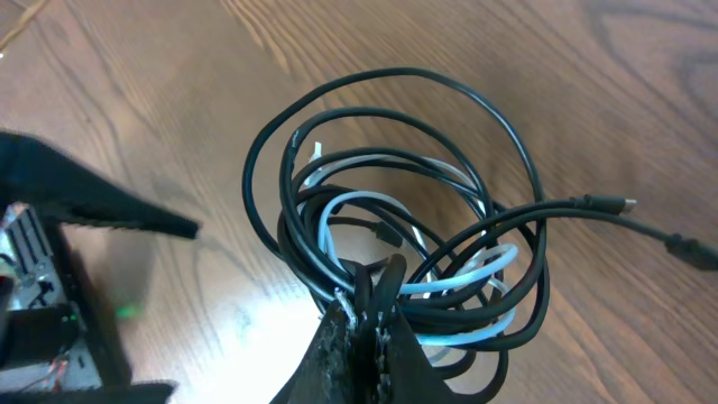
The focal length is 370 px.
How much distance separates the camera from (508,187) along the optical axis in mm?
333

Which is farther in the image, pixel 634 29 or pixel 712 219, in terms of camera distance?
pixel 634 29

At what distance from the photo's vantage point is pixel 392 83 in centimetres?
39.3

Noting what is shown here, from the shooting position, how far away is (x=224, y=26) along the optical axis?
0.493m

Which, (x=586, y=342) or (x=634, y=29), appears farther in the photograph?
(x=634, y=29)

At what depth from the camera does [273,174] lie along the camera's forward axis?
418mm

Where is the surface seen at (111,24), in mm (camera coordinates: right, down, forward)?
(-390, -281, 576)

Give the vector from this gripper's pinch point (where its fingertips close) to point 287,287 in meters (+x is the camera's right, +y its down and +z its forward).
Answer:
(-0.071, 0.057, 0.287)

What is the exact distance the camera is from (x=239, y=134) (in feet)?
1.463

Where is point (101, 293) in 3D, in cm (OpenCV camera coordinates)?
(-32.7, 12.0, 46.5)

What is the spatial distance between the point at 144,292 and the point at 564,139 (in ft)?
1.614

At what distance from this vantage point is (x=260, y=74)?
0.455 meters

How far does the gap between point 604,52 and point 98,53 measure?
0.687 meters

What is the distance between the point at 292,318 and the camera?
1.227 feet

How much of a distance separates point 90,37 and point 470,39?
59.8cm

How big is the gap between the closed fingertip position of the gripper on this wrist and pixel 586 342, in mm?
280

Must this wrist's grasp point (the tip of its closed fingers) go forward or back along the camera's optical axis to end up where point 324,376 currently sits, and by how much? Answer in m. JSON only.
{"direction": "back", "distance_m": 0.035}

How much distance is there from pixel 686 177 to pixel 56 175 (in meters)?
0.415

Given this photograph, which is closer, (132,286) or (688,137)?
(688,137)

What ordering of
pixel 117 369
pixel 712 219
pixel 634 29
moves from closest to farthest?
pixel 712 219 < pixel 634 29 < pixel 117 369

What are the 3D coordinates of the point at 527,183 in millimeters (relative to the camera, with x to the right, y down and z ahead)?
(156, -15, 329)

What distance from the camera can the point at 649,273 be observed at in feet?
0.938

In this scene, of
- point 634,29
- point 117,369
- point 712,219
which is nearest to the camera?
point 712,219

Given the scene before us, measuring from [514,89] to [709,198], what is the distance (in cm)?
17.7

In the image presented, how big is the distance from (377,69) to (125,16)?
1.464 ft

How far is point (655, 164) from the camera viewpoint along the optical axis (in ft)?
0.985

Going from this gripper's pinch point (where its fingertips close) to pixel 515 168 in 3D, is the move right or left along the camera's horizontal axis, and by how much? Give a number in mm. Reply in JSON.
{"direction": "right", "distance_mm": 148}
